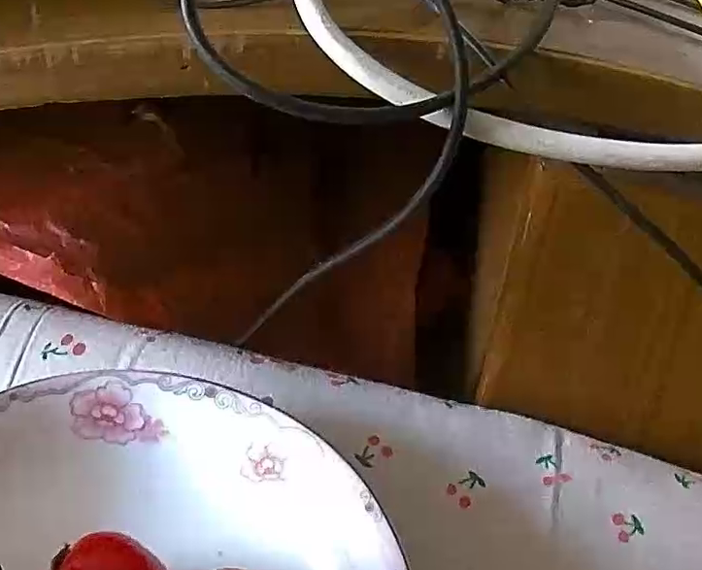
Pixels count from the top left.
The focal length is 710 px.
what is distance of the surface at (374, 27) to the camera
(a) 0.092 m
(b) 0.045 m
(c) 0.188 m

c

what depth is the surface at (104, 155) at
(a) 0.493 m
(b) 0.195 m
(c) 0.310 m
(d) 0.123 m

c

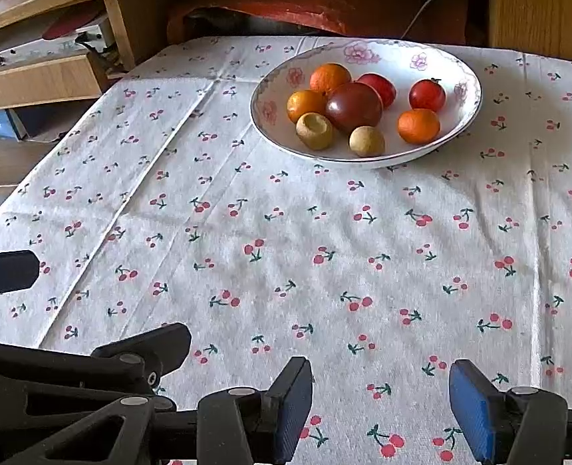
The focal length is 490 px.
what is distance of the surface at (198, 4) to the camera
(a) 5.503 m
(b) 0.534 m
(c) 2.529 m
(d) 1.162 m

b

what depth is the surface at (28, 159) at
(a) 0.440 m
(b) 0.257 m
(c) 0.753 m

c

